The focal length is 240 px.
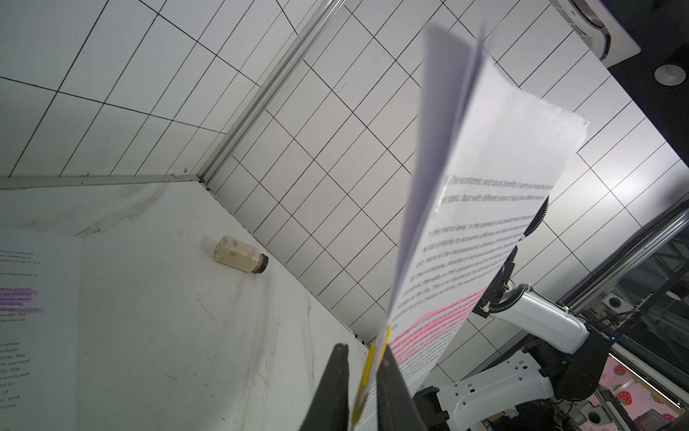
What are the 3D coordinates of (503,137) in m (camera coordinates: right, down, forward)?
(0.050, -0.025, 0.083)

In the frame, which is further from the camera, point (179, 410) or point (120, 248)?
point (120, 248)

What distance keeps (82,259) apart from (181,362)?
0.189 metres

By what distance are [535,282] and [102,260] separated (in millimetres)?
916

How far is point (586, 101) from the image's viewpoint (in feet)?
1.907

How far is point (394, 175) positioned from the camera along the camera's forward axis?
0.661 m

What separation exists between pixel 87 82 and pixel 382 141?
54.8 centimetres

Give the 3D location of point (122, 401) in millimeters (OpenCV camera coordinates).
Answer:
(-257, 188, 264)

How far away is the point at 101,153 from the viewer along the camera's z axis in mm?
436

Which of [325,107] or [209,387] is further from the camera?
[325,107]

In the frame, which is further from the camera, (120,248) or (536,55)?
(536,55)

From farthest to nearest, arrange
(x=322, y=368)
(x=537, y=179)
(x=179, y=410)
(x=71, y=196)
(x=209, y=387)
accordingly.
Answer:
(x=322, y=368) → (x=71, y=196) → (x=209, y=387) → (x=179, y=410) → (x=537, y=179)

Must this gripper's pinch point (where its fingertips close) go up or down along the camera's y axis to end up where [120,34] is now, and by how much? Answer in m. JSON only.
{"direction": "up", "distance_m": 0.286}

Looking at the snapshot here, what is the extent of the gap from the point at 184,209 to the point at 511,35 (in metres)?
0.859

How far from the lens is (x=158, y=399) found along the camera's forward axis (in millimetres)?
287

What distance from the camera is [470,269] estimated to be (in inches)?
4.51

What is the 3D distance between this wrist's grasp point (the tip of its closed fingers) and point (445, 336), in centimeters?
6.6

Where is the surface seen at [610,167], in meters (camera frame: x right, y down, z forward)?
(0.626, -0.115, 0.596)

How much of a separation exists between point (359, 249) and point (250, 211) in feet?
1.122

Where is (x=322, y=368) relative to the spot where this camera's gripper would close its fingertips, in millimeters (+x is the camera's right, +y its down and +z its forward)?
(-73, 255, 424)

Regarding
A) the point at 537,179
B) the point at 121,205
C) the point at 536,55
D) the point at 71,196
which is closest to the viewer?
the point at 537,179

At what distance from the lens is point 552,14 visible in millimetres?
564

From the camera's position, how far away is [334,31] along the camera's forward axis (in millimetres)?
622

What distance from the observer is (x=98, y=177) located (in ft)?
1.433

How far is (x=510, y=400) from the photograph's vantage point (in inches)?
16.70

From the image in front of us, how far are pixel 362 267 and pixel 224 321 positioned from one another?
1.252 ft

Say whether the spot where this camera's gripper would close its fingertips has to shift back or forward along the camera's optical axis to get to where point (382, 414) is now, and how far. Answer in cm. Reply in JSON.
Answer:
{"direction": "back", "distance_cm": 3.1}
